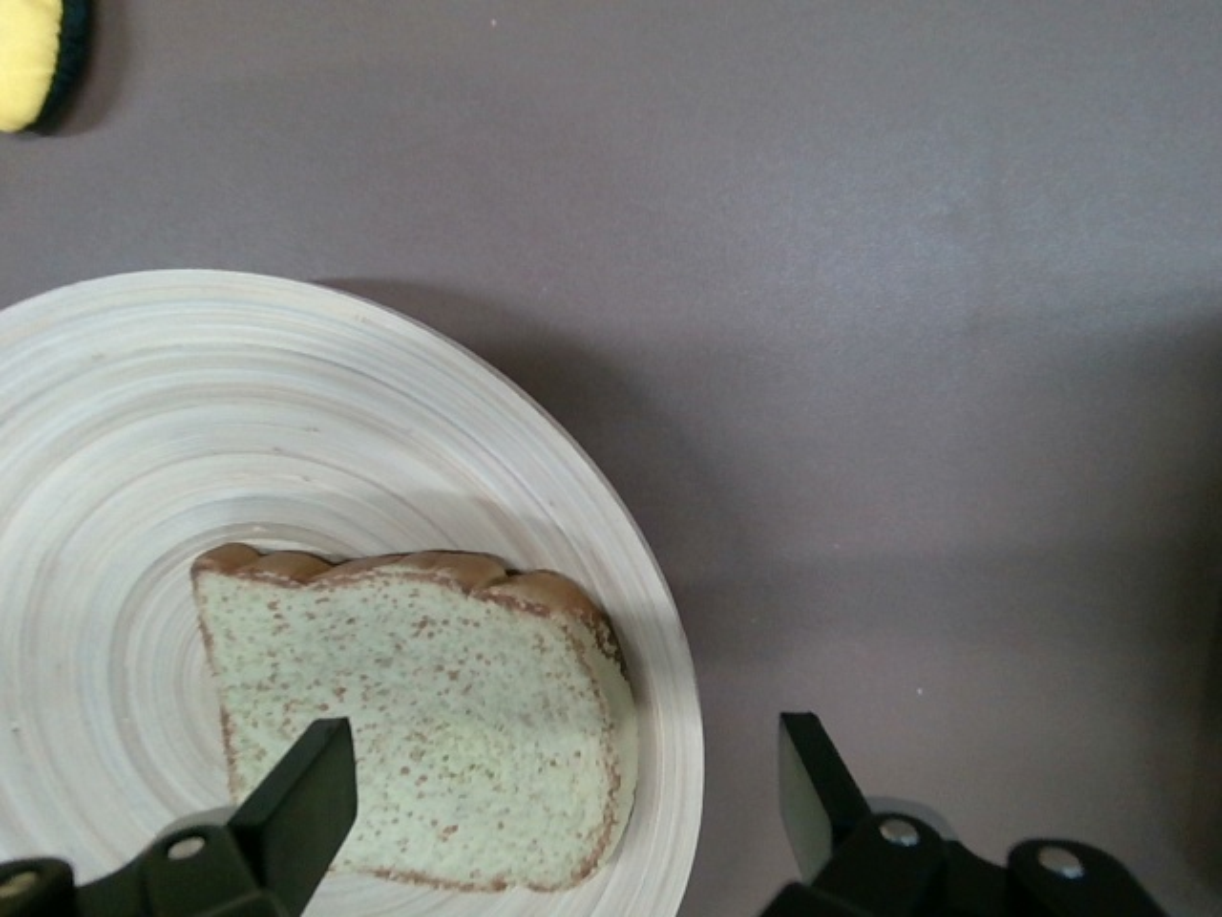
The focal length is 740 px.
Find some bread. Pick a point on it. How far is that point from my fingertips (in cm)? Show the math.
Where the fingertips would meet: pixel (566, 730), depth: about 16.4 cm
Bread: pixel (478, 677), depth: about 22.2 cm
Ahead = object depth - fingertip depth = 22.2 - 16.4 = 5.8 cm
Right of the fingertips: about -3.1 cm
Down from the fingertips: about 0.5 cm
Distance = sqrt(ahead^2 + right^2 + down^2) = sqrt(5.8^2 + (-3.1)^2 + 0.5^2) = 6.6 cm
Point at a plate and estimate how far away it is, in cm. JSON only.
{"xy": [193, 411], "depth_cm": 23.4}
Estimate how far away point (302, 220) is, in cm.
24.8
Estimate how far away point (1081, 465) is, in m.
0.239
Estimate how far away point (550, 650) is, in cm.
21.5
